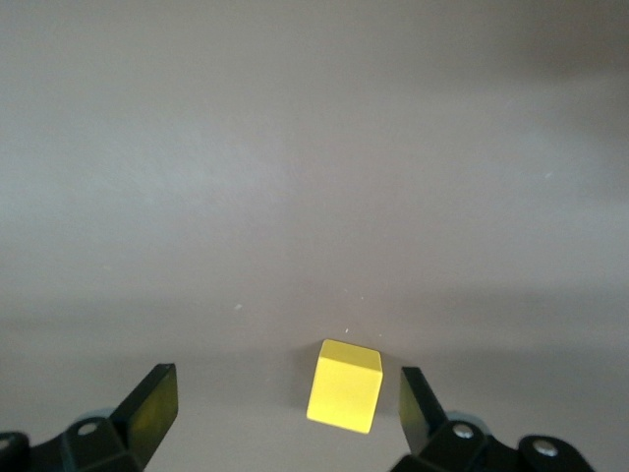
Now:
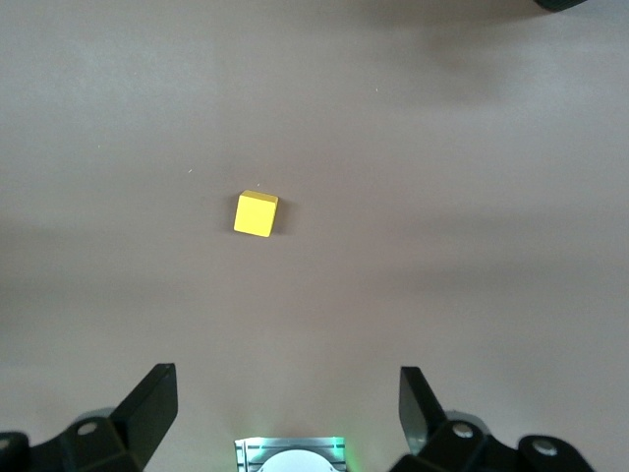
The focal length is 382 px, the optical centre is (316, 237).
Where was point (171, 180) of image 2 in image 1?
[209, 320]
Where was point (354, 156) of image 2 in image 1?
[512, 285]
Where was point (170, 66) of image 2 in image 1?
[219, 151]
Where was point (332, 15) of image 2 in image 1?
[469, 67]
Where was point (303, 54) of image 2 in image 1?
[422, 126]
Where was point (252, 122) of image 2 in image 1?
[339, 230]
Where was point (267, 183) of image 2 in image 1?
[362, 328]
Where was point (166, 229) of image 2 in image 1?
[196, 398]
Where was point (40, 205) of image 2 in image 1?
[19, 352]
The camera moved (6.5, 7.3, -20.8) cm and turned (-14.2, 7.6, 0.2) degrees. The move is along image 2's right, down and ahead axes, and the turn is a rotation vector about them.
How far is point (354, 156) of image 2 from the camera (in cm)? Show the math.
In image 1: (512, 285)
Lens distortion: small
Without the rotation = (512, 285) rotated by (14.2, -7.6, -0.2) degrees = (452, 189)
Shift in x = 452 - 354 = 98 px
Pixels from centre = 452 - 316 = 136 px
Depth = (focal length · move right - pixels from centre · move ahead) / shift = (382 · 6.5 - 136 · (-20.8)) / 98 = (2483 - (-2828.8)) / 98 = 5311.8 / 98 = 54.2 cm
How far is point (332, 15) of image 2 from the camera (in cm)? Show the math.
In image 1: (469, 67)
Lens distortion: small
Without the rotation = (469, 67) rotated by (14.2, -7.6, -0.2) degrees = (431, -52)
Shift in x = 431 - 332 = 99 px
Pixels from centre = 431 - 316 = 115 px
Depth = (focal length · move right - pixels from centre · move ahead) / shift = (382 · 6.5 - 115 · (-20.8)) / 99 = (2483 - (-2392)) / 99 = 4875 / 99 = 49.2 cm
